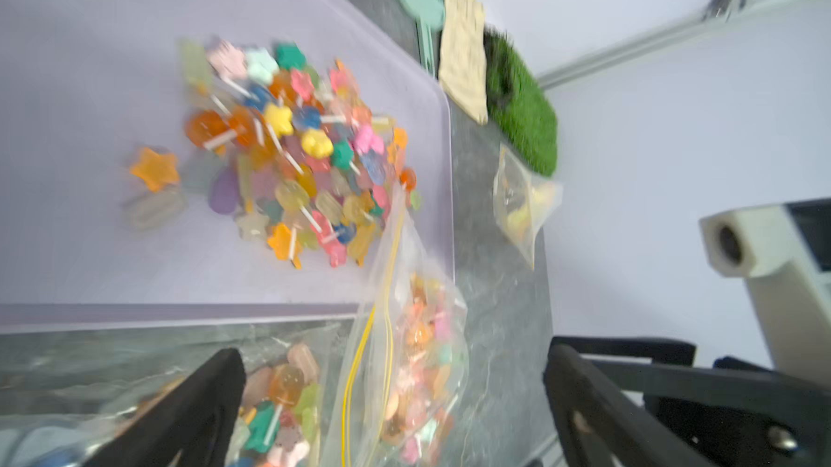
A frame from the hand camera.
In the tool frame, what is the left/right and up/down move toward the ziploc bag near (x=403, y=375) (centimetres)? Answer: 1.5 cm to the right; 16.6 cm down
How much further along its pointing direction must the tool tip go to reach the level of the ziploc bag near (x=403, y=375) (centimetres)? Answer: 10.9 cm
